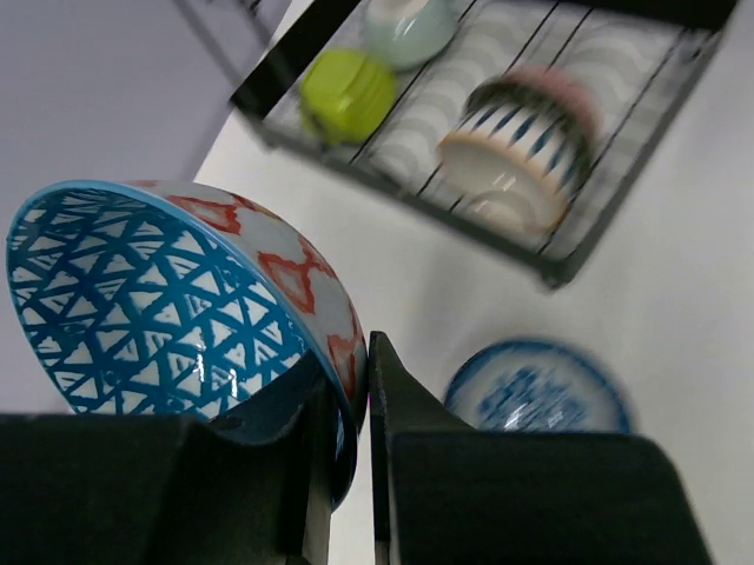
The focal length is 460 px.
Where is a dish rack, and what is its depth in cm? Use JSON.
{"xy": [537, 34], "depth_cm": 47.6}
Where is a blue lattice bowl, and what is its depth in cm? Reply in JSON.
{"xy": [522, 385], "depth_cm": 33.2}
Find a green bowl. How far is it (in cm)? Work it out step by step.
Pixel: (349, 91)
Edges: (323, 133), (369, 57)
Apparent span = √((369 - 323)² + (133 - 57)²) = 89 px
True span ≈ 9.0 cm
Distance = focal length × true span / apparent span = 460 × 9.0 / 89 = 46.5 cm
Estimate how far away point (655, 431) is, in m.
0.33
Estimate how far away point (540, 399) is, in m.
0.33
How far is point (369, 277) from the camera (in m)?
0.45
